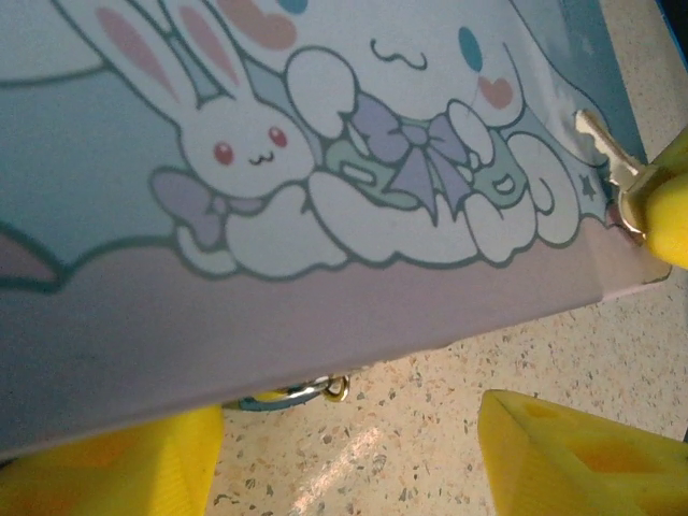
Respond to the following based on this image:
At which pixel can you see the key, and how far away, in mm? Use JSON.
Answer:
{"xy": [605, 147], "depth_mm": 83}

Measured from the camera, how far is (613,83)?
0.335ft

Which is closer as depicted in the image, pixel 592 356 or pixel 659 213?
pixel 659 213

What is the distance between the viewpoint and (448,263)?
5.4 cm

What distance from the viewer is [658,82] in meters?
0.39

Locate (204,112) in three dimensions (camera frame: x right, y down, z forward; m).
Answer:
(-0.013, -0.014, 0.040)

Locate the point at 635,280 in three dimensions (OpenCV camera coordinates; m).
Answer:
(0.060, 0.005, 0.085)

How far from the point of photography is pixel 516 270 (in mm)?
62

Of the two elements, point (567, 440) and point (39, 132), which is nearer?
point (39, 132)

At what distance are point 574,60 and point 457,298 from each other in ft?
0.24

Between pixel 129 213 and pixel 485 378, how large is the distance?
0.16m

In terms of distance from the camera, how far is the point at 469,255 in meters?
0.06

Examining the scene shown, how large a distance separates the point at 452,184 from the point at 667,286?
310mm

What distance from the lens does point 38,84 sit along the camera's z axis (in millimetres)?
32

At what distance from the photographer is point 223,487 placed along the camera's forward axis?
10.2cm

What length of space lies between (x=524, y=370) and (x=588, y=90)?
121 millimetres

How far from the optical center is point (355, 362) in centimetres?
4.3

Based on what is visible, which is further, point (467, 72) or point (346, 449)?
point (346, 449)

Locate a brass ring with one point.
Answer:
[344, 391]
